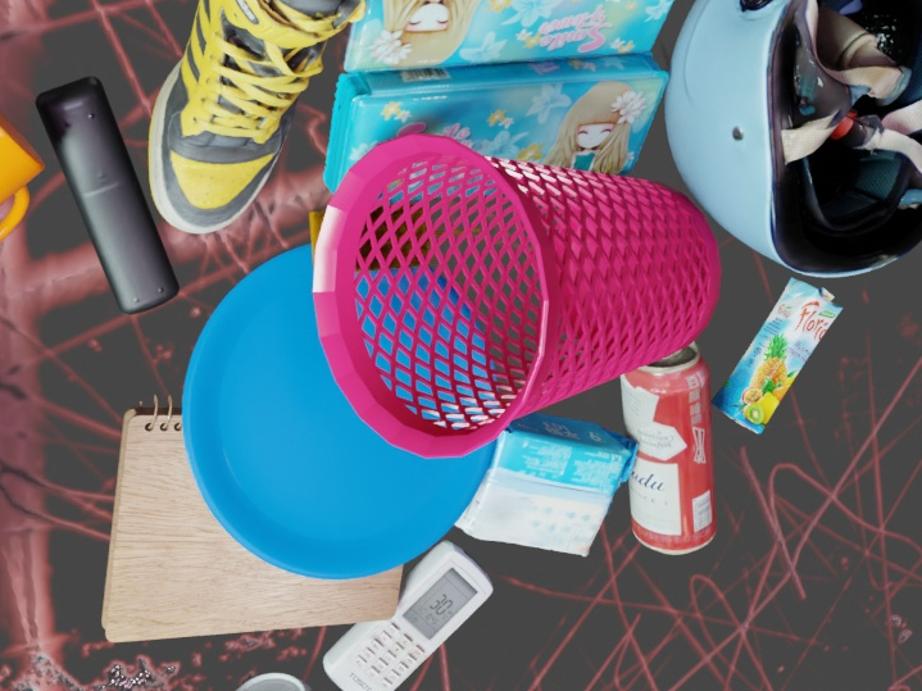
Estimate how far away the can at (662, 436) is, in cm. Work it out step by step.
Opposite edges: (665, 358), (677, 554)
Physical size ≈ 15.4 cm
Size in pixels = √((677 - 665)² + (554 - 358)²) = 196 px
Focal length ≈ 1180 px
Distance from the camera = focal length · physical size / size in pixels = 1180 · 15.4 / 196 = 92.7 cm
